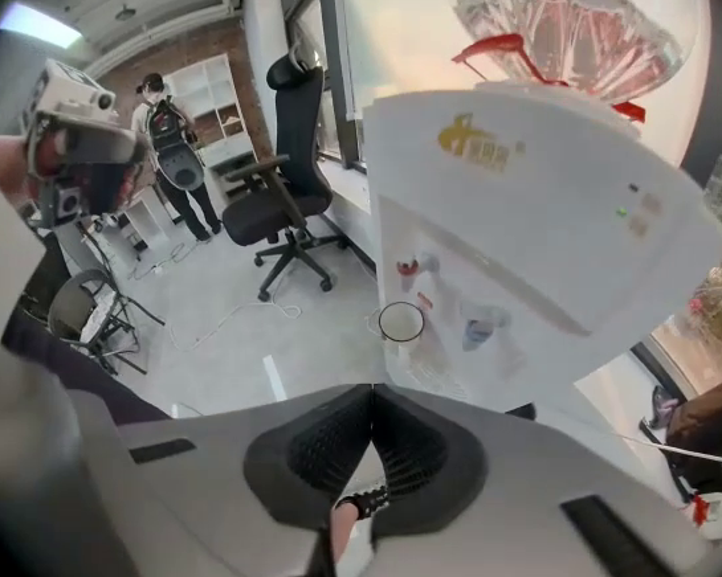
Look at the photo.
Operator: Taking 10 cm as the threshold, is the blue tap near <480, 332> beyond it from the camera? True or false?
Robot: true
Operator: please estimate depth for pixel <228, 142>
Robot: about 213.3 cm
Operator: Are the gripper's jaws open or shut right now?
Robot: The gripper looks slightly open, with a narrow gap between its dark ribbed fingers that widens toward the bottom of the photo.
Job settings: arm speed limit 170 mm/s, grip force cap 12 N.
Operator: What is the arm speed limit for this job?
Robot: The arm speed limit is 170 mm/s.
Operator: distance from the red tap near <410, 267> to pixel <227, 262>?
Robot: about 172.9 cm
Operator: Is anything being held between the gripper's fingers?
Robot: No, the gripper doesn't appear to be holding anything.
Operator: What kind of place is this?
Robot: It looks like an office or workroom with a pale grey floor, a brick wall and large windows.
